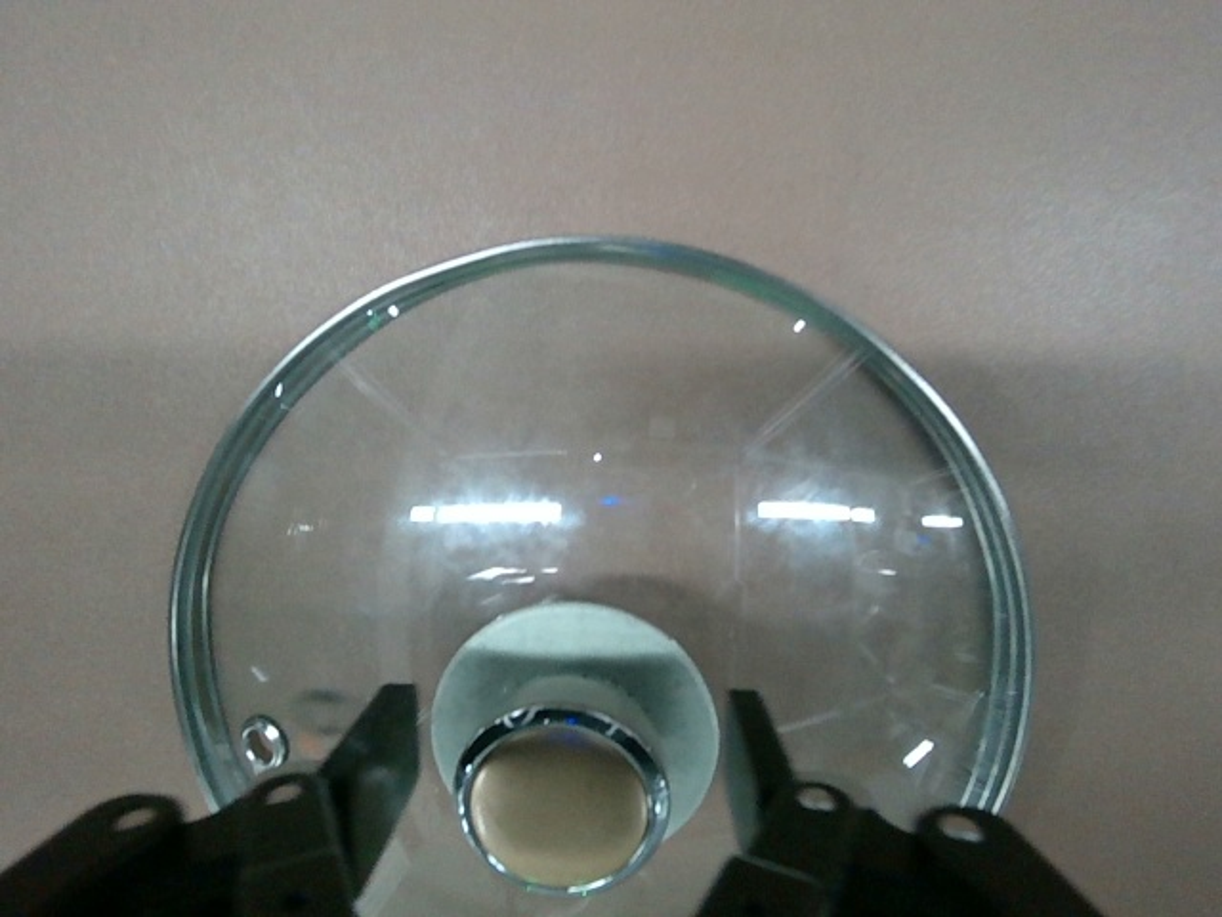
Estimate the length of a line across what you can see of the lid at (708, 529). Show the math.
Actual size ≈ 22.8 cm
Edge pixels: (190, 514), (1013, 539)
Apparent size = √((1013 − 190)² + (539 − 514)²) = 823 px
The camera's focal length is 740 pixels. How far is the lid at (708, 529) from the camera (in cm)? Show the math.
Depth = focal length × actual size / apparent size = 740 × 22.8 / 823 = 20.5 cm
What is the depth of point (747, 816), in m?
0.129
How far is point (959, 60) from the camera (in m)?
0.187
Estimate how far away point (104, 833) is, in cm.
9.9
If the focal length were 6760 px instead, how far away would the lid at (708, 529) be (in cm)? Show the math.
Depth = focal length × actual size / apparent size = 6760 × 22.8 / 823 = 187.3 cm
